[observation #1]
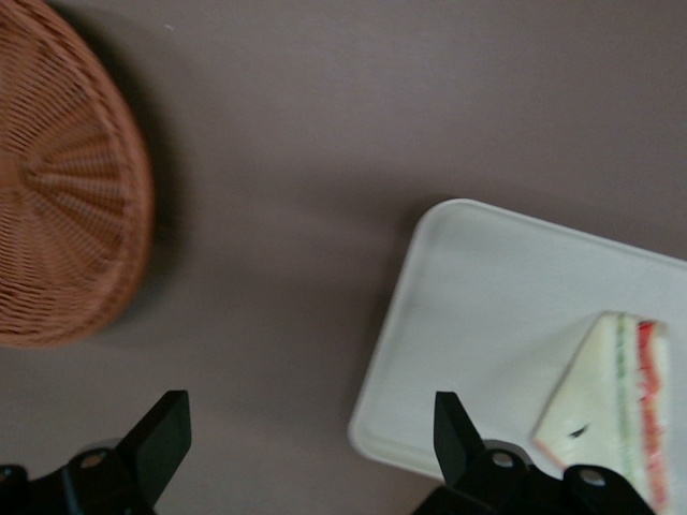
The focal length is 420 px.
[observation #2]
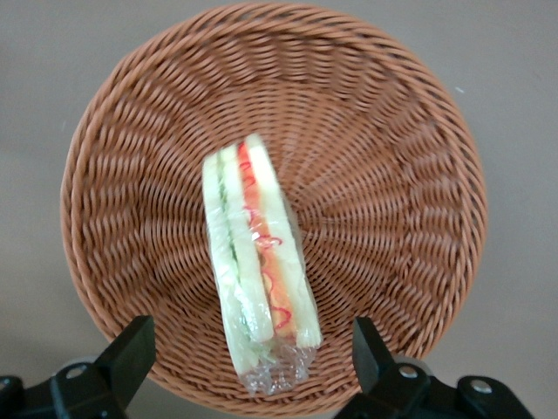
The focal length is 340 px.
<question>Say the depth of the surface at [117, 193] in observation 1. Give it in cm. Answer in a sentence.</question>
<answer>Along the camera's viewing axis, the surface at [117, 193] in observation 1 is 34.1 cm out.</answer>
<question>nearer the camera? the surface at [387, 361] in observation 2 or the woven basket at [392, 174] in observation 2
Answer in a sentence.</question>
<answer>Between the woven basket at [392, 174] in observation 2 and the surface at [387, 361] in observation 2, the nearer to the camera turns out to be the surface at [387, 361] in observation 2.</answer>
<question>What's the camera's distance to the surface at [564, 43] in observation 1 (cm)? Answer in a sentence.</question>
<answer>The z-distance from the camera to the surface at [564, 43] in observation 1 is 28.8 cm.</answer>
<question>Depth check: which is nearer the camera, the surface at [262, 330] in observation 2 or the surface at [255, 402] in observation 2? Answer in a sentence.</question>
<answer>The nearer to the camera, of the surface at [262, 330] in observation 2 and the surface at [255, 402] in observation 2, is the surface at [262, 330] in observation 2.</answer>
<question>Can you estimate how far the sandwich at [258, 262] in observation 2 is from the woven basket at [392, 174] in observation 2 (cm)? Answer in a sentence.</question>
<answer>The woven basket at [392, 174] in observation 2 and the sandwich at [258, 262] in observation 2 sit about 13.5 cm from each other.</answer>
